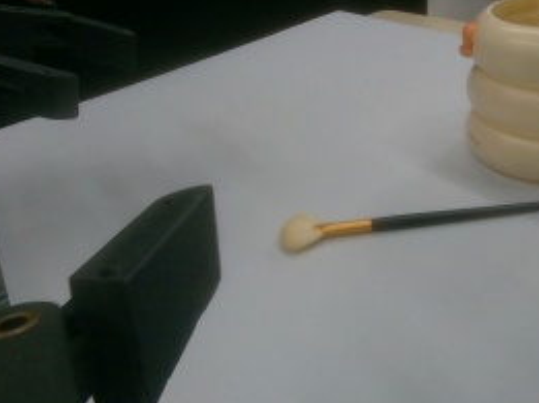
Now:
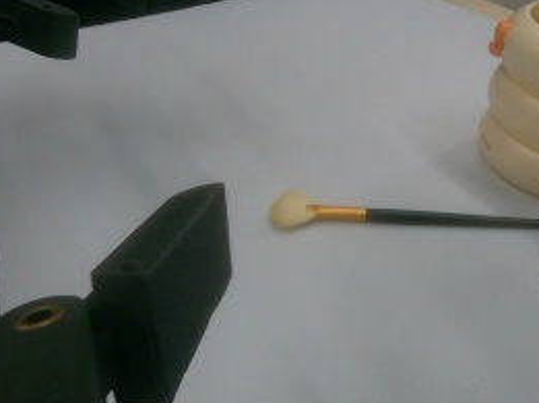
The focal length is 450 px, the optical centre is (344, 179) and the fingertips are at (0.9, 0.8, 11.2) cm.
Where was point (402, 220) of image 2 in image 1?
[406, 224]
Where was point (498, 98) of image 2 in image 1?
[477, 95]
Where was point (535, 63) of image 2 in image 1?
[505, 54]
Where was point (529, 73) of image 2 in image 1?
[501, 65]
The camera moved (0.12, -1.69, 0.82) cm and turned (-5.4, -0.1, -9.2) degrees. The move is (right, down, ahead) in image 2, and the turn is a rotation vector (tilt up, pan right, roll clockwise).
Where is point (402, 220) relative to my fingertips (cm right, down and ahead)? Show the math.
In image 1: (406, 224)
Lens distortion: small
With the camera's turn undone = (406, 224) rotated by (5.4, 0.1, 9.2) degrees = (402, 191)
Shift in y = 191 - 220 = -29 px
Pixels from centre = 191 - 179 = 12 px
Depth = (focal length · move down - pixels from centre · move ahead) / shift = (450 · (-1.69) - 12 · 0.82) / (-29) = (-760.5 - 9.84) / (-29) = -770.34 / (-29) = 26.6 cm
Right of the camera = (x - centre x) · depth / focal length = (402 - 344) · 26.6 / 450 = 3.4 cm
Down from the camera = (y - centre y) · depth / focal length = (220 - 179) · 26.6 / 450 = 2.4 cm
Offset = (right, down, depth) - fingertips = (3.4, 2.4, 26.6) - (0.9, 0.8, 11.2) = (2.5, 1.6, 15.4) cm
Would the fingertips close on that exact spot? no
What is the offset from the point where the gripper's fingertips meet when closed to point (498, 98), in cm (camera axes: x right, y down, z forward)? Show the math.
In image 1: (477, 95)
Lens distortion: small
With the camera's turn undone = (477, 95) rotated by (5.4, 0.1, 9.2) degrees = (496, 73)
Shift in y = 73 - 98 = -25 px
Pixels from centre = 73 - 179 = -106 px
Depth = (focal length · move down - pixels from centre · move ahead) / shift = (450 · (-1.69) - (-106) · 0.82) / (-25) = (-760.5 - (-86.92)) / (-25) = -673.58 / (-25) = 26.9 cm
Right of the camera = (x - centre x) · depth / focal length = (498 - 344) · 26.9 / 450 = 9.2 cm
Down from the camera = (y - centre y) · depth / focal length = (98 - 179) · 26.9 / 450 = -4.8 cm
Offset = (right, down, depth) - fingertips = (9.2, -4.8, 26.9) - (0.9, 0.8, 11.2) = (8.3, -5.6, 15.7) cm
Would the fingertips close on that exact spot? no
